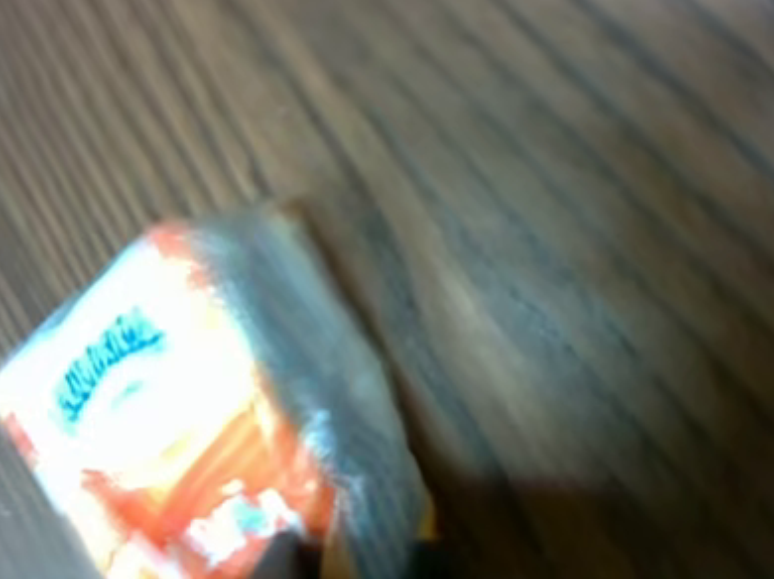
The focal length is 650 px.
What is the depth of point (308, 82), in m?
0.10
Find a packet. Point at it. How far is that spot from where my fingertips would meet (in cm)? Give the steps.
Where the fingertips would meet: at (374, 570), depth ≈ 9.5 cm
Packet: at (189, 405), depth ≈ 8.8 cm
Forward = object depth - fingertip depth = 8.8 - 9.5 = -0.7 cm
Right of the fingertips ≈ -2.5 cm
Down from the fingertips ≈ -2.5 cm
Total distance = √(forward² + right² + down²) = √((-0.7)² + (-2.5)² + (-2.5)²) = 3.6 cm
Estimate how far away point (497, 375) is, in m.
0.10
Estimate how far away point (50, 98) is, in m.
0.12
